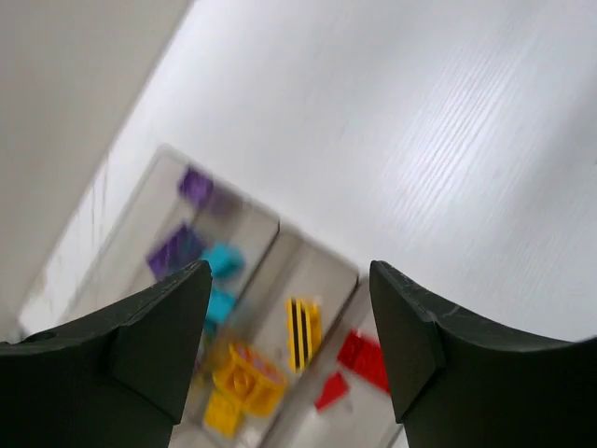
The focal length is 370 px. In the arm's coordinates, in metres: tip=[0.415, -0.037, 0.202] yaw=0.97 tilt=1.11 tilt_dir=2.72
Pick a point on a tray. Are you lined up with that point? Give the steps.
Tray: at (244, 201)
Spot straight below the gripper: (371, 284)
Gap right in the image ≈ -0.128 m
Gap up in the image ≈ 0.092 m
Image right, in the arm's axes = (cos(yaw), sin(yaw)) = (cos(0.97), sin(0.97)) = (0.565, 0.825)
Image up, in the arm's axes = (-sin(yaw), cos(yaw)) = (-0.825, 0.565)
Move = gap right × image right + gap up × image up = -0.128 × (0.565, 0.825) + 0.092 × (-0.825, 0.565) = (-0.148, -0.054) m
Target = tip + move = (0.415, -0.037) + (-0.148, -0.054) = (0.267, -0.091) m
Length of the move = √((-0.148)² + (-0.054)²) = 0.158 m
Lined up (within 0.02 m)? 0.158 ≥ 0.02, so no
